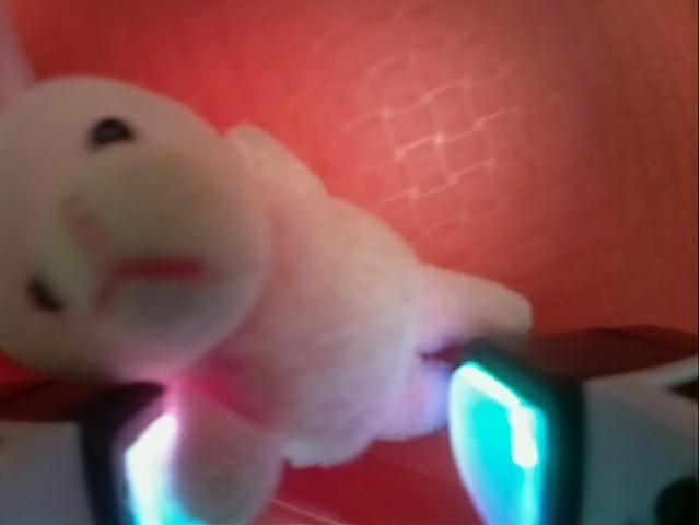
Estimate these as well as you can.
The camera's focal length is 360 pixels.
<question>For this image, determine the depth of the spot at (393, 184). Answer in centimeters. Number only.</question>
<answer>7.0</answer>
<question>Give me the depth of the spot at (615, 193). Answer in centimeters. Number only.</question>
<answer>7.1</answer>
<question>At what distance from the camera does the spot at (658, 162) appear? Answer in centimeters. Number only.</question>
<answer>7.0</answer>
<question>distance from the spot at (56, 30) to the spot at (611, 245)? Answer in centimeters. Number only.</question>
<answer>12.2</answer>
